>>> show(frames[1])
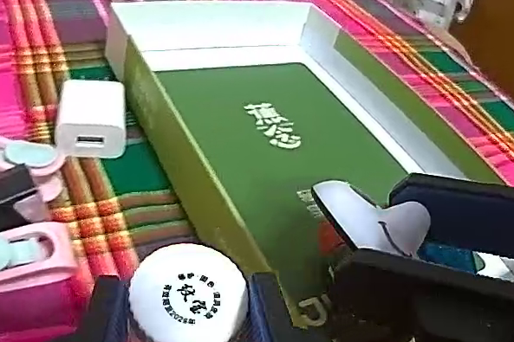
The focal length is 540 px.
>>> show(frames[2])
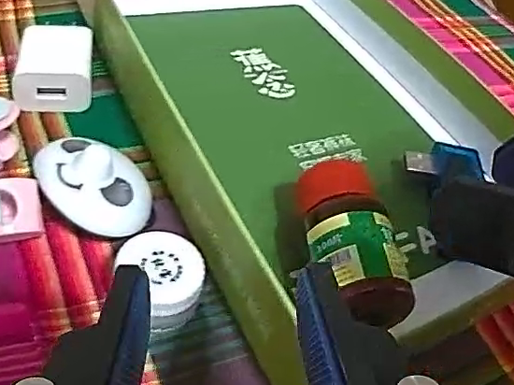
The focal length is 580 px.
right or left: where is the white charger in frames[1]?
left
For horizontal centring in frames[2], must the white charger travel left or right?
right
